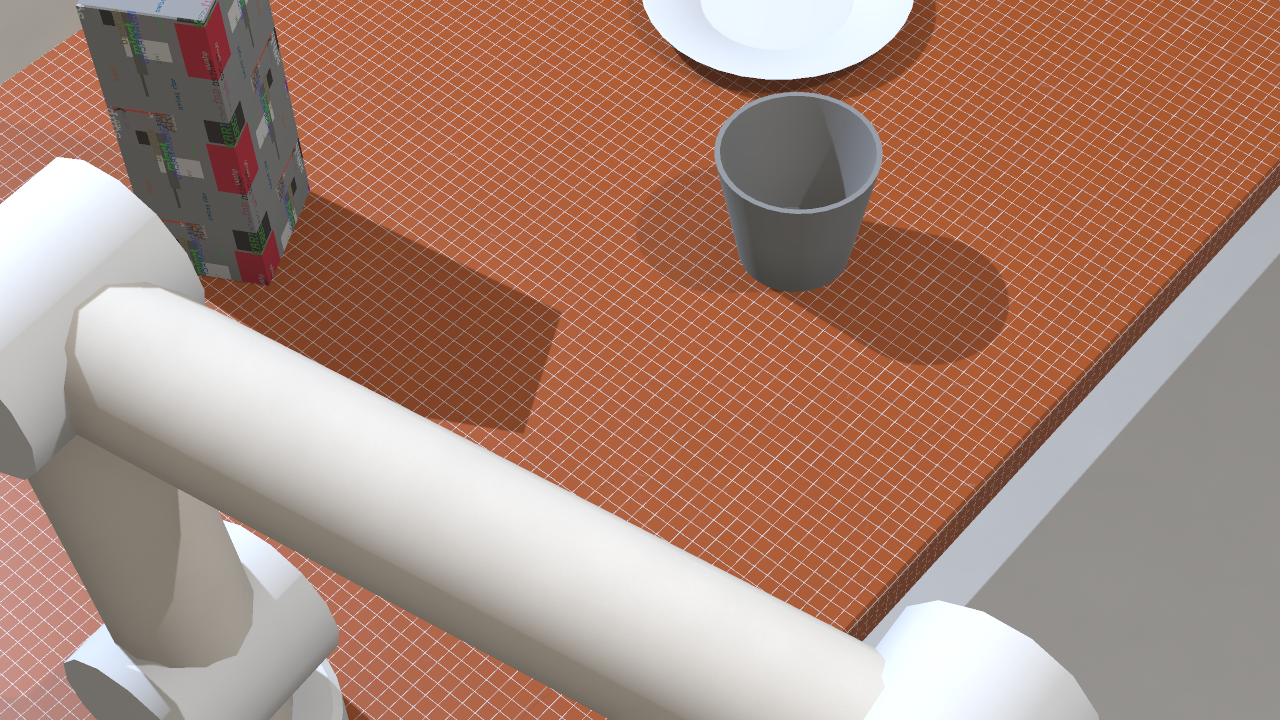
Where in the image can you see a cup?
[796,173]

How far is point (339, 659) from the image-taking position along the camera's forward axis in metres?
1.050

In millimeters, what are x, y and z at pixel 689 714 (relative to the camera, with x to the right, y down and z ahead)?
(16, 116, 704)

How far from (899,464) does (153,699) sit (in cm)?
40.9

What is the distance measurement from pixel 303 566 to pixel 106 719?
16.0 cm

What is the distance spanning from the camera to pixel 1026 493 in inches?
78.90

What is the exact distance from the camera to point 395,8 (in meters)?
1.337

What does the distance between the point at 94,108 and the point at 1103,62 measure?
603 millimetres

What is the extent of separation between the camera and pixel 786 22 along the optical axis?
131.4 cm

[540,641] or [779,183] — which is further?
[779,183]

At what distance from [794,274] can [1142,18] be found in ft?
1.015

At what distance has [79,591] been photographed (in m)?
1.078

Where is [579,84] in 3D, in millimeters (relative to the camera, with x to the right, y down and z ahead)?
(-36, -165, 1291)

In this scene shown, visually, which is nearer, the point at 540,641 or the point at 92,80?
the point at 540,641

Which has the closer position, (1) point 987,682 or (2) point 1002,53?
(1) point 987,682

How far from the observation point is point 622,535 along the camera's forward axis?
2.389ft

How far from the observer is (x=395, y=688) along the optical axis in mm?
1039

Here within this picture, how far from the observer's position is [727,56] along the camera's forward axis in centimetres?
128.5
